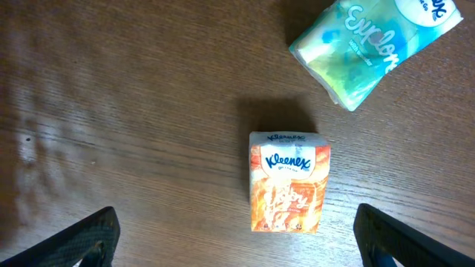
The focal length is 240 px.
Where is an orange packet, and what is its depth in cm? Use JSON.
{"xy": [289, 154], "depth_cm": 15.5}
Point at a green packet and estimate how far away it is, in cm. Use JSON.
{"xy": [367, 33], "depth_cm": 12.7}
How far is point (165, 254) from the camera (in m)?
0.231
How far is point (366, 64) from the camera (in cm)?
13.2
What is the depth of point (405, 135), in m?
0.180
